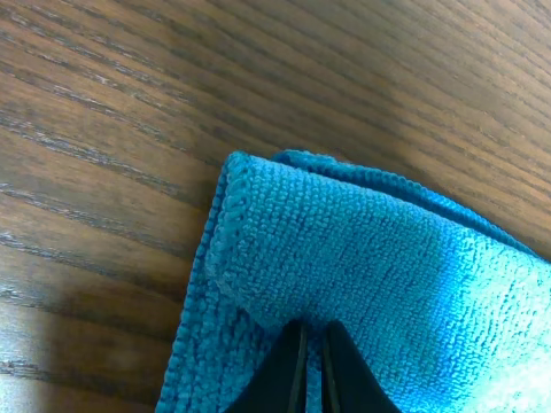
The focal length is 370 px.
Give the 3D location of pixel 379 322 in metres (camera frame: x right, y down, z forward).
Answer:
(0.027, 0.030, 0.095)

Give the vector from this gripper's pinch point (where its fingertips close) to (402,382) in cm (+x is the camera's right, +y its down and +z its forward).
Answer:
(2.7, 1.4, 0.4)

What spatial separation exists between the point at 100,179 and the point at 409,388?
95 mm

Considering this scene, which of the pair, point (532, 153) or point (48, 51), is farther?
point (532, 153)

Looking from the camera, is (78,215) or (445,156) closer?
(78,215)

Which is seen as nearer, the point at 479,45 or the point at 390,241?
the point at 390,241

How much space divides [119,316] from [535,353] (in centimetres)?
12.4

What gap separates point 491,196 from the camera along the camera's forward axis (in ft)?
0.42

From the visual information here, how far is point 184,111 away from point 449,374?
102 mm

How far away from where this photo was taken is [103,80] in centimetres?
8.8

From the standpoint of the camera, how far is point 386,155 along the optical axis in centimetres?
11.3

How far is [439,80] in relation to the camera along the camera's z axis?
4.82 inches

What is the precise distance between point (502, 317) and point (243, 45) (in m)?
0.11

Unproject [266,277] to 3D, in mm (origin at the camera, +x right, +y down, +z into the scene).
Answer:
(-2, 16, 85)

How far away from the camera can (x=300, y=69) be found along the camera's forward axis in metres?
0.10

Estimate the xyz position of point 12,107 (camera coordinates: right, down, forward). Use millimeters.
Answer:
(-54, -20, 82)

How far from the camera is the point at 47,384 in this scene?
8.1 centimetres

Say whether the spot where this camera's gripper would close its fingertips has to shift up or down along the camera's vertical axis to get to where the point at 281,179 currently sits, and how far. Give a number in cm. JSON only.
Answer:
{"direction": "up", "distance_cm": 4.0}

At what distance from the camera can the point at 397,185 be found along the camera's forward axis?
0.11m

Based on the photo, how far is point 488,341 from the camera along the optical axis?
104mm

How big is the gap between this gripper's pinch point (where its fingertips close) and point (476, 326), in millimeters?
51

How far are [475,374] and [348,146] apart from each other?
0.256 feet

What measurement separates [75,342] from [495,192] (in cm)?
13.6

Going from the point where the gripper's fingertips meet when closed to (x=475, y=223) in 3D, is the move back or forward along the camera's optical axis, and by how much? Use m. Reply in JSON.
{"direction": "forward", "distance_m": 0.023}

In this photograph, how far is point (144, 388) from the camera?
87 millimetres
